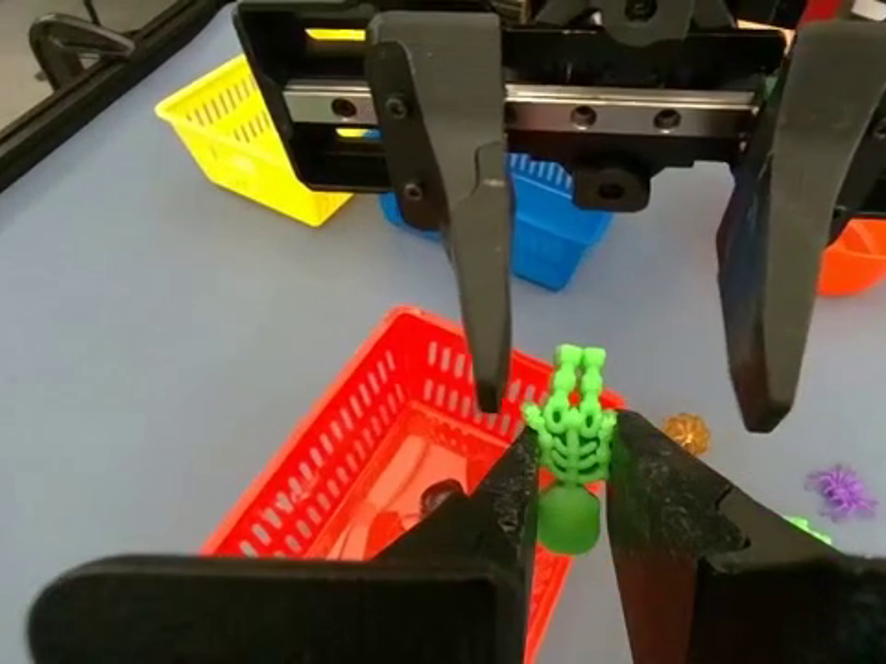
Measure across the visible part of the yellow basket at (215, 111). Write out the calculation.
Real span ≈ 11.5 cm
Opposite edges: (197, 81), (310, 226)
Span in pixels = √((310 - 197)² + (226 - 81)²) = 184 px
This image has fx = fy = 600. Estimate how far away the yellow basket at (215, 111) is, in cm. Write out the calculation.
Distance = focal length × real span / span in pixels = 600 × 11.5 / 184 = 37.5 cm
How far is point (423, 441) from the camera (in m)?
0.292
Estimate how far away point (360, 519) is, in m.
0.265
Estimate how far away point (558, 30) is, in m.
0.139
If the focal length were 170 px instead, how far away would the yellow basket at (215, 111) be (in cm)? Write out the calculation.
Distance = focal length × real span / span in pixels = 170 × 11.5 / 184 = 10.6 cm
